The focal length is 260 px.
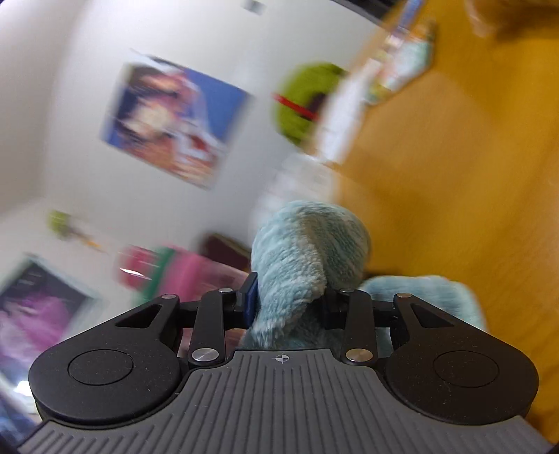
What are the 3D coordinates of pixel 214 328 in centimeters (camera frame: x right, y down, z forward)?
(-2.1, 3.1, 6.9)

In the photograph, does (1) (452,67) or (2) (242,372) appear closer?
(2) (242,372)

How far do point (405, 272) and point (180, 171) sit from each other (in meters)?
1.681

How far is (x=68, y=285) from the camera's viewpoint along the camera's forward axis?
122.7cm

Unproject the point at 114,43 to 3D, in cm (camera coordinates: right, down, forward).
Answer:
(-118.6, -123.3, 119.4)

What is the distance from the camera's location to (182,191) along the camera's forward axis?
5.466ft

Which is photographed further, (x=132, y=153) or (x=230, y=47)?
(x=132, y=153)

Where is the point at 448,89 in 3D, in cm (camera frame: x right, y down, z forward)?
(14.6, -11.7, 17.8)

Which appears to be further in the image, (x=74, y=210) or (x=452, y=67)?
(x=74, y=210)

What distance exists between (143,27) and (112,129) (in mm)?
747

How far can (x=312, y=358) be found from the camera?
5.7 cm

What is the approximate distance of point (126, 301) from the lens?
4.695ft

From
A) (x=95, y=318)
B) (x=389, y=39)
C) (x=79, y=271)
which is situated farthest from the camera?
(x=79, y=271)

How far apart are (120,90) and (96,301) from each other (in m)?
1.408

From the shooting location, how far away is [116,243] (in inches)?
68.61

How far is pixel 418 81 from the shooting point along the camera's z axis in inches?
9.25

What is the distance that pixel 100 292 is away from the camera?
4.441 feet

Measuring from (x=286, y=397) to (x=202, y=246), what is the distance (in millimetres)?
1817

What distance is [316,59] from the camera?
1.361m

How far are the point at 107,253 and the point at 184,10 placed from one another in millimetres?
1795

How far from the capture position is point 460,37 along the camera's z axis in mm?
169

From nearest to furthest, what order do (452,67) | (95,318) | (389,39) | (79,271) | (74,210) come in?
(452,67) → (389,39) → (95,318) → (79,271) → (74,210)

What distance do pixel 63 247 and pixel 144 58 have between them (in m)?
1.450
